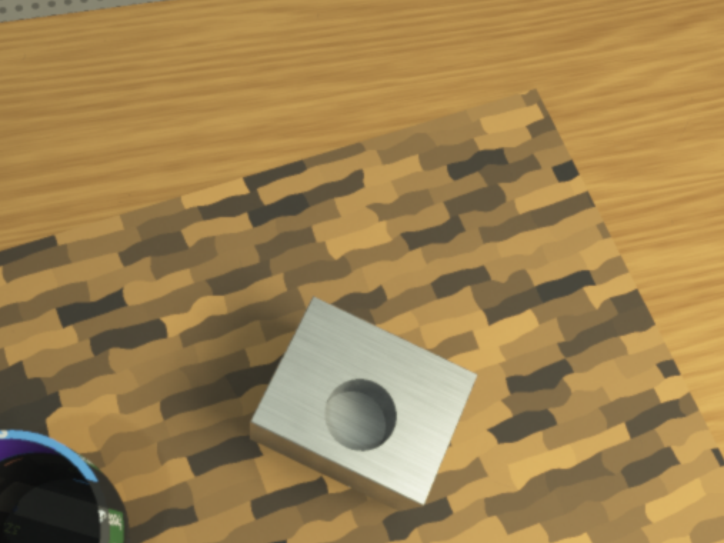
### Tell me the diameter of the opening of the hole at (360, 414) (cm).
around 3.0 centimeters

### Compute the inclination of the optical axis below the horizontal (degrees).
around 68 degrees

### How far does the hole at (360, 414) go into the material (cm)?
around 2.7 centimeters

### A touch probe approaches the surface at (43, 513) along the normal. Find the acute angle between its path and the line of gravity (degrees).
around 0 degrees

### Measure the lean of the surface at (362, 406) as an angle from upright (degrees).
around 90 degrees

